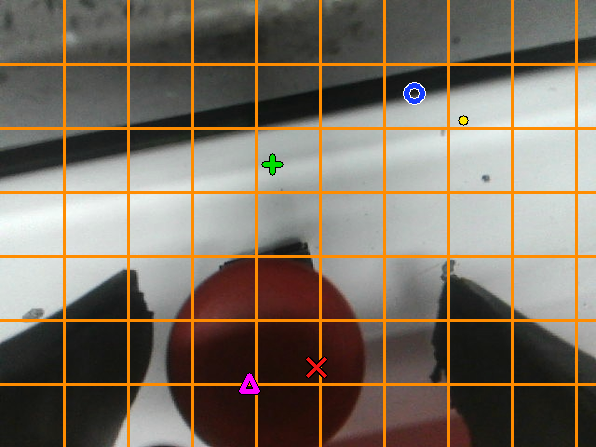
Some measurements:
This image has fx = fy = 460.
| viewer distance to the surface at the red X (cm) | 8.7 |
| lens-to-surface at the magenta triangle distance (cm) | 8.7 |
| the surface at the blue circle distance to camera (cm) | 17.0 |
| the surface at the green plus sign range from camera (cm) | 16.9 |
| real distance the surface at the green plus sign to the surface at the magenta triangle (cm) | 9.6 |
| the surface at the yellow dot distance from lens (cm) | 17.0 |
